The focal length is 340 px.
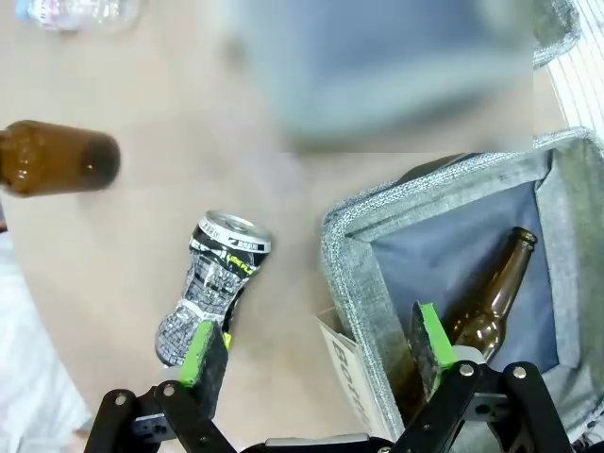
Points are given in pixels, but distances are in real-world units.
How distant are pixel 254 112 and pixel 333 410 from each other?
0.865 feet

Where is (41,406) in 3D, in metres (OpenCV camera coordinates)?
(-0.308, 0.207, 0.282)

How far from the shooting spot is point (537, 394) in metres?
0.072

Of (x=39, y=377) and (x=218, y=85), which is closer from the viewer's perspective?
(x=218, y=85)

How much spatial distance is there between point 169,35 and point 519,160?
273 mm

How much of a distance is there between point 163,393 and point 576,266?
32.2cm

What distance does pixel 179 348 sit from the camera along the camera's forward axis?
0.707 ft

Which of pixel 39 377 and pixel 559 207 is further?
pixel 39 377

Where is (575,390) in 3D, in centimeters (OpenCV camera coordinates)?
(27.1, 15.7, 23.3)

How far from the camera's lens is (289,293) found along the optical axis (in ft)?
0.843

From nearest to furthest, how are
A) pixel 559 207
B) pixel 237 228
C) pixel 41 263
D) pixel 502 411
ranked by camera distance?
1. pixel 502 411
2. pixel 237 228
3. pixel 559 207
4. pixel 41 263

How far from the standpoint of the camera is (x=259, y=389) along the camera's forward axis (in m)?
0.284

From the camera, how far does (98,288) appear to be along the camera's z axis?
10.31 inches

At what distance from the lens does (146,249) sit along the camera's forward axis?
0.823 feet

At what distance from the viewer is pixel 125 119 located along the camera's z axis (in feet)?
0.733

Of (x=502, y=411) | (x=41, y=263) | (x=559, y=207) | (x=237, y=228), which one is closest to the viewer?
(x=502, y=411)

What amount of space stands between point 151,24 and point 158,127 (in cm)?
8.2

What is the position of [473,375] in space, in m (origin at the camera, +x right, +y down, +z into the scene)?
(0.051, 0.043, 0.087)

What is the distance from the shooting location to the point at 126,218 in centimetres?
24.4

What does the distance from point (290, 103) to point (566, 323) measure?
1.039ft

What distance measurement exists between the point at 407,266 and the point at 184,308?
161mm

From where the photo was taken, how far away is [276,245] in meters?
0.247

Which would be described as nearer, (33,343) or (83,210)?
(83,210)
